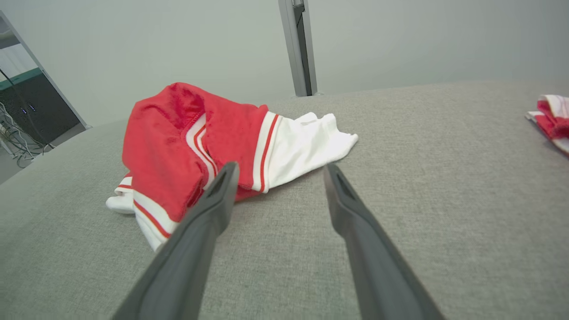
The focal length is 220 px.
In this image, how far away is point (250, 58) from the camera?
2.157 ft

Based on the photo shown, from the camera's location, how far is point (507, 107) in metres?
0.245

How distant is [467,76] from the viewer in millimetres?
567

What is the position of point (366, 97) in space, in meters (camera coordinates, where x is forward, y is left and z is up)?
(0.342, -0.129, 0.095)

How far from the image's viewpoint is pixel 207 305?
144 millimetres

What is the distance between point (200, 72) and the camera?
710 mm

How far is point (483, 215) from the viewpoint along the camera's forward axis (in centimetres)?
14.9

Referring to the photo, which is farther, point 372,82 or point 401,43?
point 372,82

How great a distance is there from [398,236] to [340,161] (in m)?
0.090

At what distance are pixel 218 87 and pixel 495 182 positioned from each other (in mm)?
734

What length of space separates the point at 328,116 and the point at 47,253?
1.079ft

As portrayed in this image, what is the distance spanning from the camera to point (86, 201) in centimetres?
26.0

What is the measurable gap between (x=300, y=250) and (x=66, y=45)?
3.569ft

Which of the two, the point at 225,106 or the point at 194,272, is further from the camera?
the point at 225,106

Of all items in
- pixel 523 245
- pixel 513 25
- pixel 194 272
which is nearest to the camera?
pixel 194 272

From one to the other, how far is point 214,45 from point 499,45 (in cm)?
75.4

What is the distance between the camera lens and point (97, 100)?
87.7 centimetres

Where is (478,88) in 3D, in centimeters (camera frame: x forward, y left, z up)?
(29.9, -27.6, 9.8)

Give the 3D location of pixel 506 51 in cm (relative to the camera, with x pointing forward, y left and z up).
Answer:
(51.1, -55.4, 26.5)

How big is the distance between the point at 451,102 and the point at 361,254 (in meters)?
0.304

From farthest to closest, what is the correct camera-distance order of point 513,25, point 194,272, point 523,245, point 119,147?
point 513,25 → point 119,147 → point 523,245 → point 194,272

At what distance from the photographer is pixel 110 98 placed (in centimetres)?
85.6

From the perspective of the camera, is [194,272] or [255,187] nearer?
[194,272]
